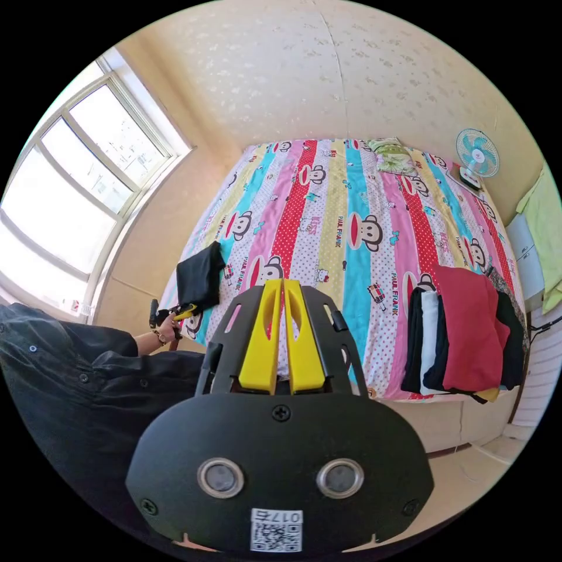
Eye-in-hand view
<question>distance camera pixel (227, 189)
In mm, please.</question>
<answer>1040 mm</answer>
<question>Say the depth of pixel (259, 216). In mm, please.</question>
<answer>860 mm</answer>
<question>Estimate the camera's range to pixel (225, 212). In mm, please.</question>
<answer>945 mm</answer>
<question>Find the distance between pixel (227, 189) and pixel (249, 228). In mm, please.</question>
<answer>497 mm</answer>
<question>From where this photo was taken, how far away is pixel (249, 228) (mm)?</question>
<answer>849 mm</answer>
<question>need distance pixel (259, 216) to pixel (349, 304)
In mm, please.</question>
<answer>659 mm</answer>
